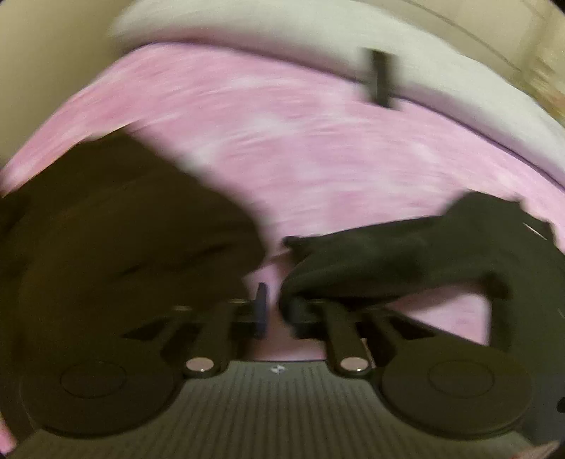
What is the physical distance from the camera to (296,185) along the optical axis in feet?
1.044

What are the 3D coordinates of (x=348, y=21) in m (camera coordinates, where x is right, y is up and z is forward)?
(0.164, 0.506, 0.493)

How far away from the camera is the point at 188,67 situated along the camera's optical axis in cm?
42.6

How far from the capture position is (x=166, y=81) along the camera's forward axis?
39.0 cm

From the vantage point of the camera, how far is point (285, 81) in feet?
1.512

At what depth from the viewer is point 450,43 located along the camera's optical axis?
1.231 meters

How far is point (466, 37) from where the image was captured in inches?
44.94

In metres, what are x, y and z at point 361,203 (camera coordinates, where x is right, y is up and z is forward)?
(0.100, 0.030, 0.322)

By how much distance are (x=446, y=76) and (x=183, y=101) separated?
0.619 meters

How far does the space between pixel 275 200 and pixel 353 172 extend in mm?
126

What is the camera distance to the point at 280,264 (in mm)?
244

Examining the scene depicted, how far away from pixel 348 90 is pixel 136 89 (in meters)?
0.411

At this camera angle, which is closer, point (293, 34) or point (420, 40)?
point (293, 34)

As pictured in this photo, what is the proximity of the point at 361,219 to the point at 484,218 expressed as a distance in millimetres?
222

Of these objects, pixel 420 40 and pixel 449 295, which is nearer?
pixel 449 295

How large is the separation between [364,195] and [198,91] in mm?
314

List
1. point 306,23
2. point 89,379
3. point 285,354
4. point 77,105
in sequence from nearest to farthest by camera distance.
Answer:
point 89,379 < point 285,354 < point 77,105 < point 306,23

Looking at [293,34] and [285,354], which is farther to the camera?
[293,34]

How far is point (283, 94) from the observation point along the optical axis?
43.1 cm

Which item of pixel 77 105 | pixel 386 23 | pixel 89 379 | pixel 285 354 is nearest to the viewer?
pixel 89 379

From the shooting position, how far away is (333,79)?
0.507 meters

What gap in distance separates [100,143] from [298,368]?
1.131ft

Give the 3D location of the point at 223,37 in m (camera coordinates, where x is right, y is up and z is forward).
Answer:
(-0.126, 0.416, 0.466)
